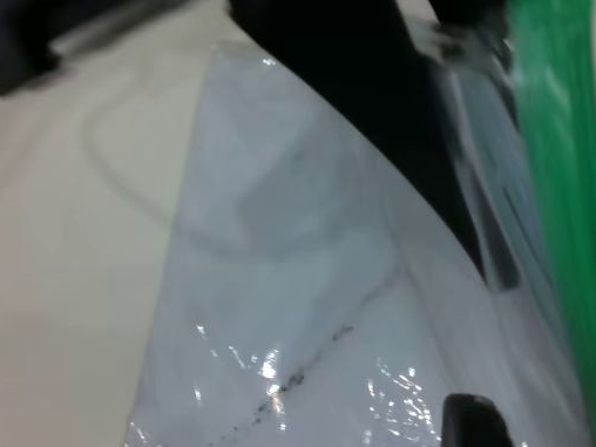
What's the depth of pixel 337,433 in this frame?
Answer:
0.26 m.
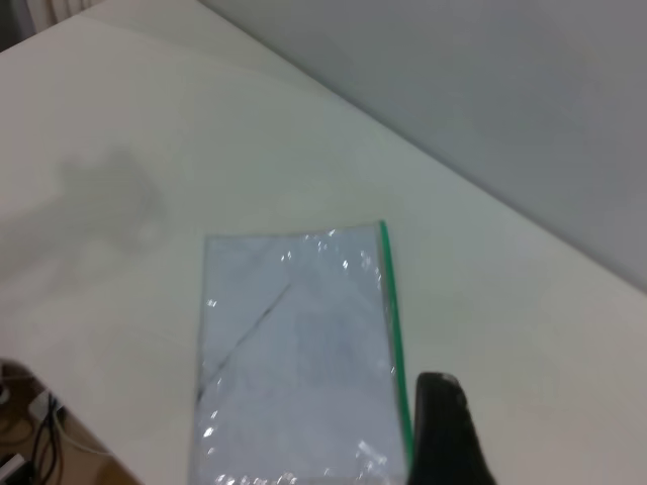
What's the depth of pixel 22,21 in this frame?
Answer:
1.08 m.
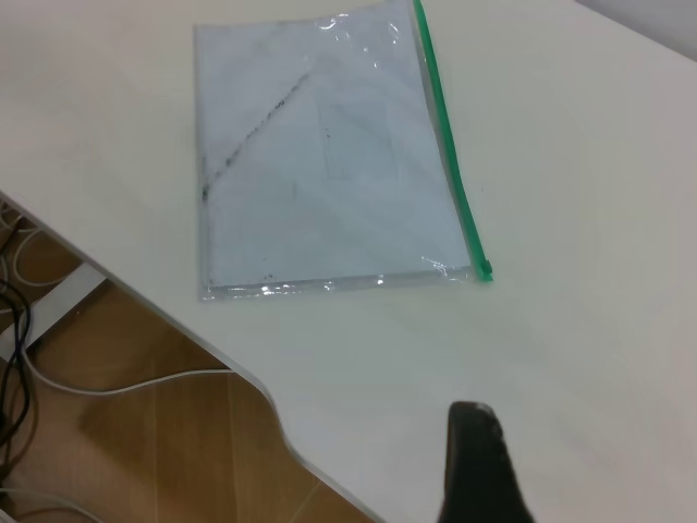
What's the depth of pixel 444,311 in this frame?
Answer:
0.53 m.
